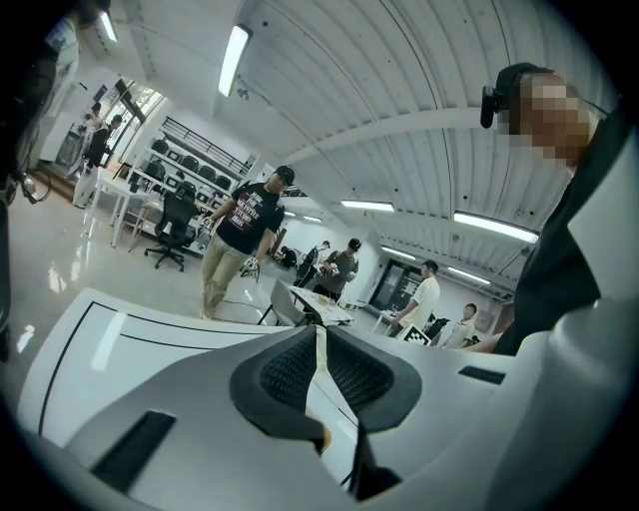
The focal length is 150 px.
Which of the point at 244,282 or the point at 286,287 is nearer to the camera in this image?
the point at 286,287

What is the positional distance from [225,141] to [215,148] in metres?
0.751

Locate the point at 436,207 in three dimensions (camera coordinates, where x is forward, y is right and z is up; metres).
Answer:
(2.518, 2.282, 0.934)

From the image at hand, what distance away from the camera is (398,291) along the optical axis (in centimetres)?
500.0

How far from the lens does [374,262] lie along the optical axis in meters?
5.202

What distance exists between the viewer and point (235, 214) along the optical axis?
1290 mm

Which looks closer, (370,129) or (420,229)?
(370,129)

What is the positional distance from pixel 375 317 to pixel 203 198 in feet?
20.874

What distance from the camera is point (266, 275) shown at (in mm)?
4426

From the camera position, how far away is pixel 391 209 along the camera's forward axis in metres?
2.690

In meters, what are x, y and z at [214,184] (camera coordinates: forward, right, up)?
(2.534, -2.188, 1.422)

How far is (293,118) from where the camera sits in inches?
81.75

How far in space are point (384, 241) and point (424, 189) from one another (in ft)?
10.137

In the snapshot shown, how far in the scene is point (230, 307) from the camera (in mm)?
1972

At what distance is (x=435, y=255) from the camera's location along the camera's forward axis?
4321mm

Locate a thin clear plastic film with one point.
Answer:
[320,343]

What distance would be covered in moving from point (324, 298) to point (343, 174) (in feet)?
8.784

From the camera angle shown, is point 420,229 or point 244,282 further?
point 420,229
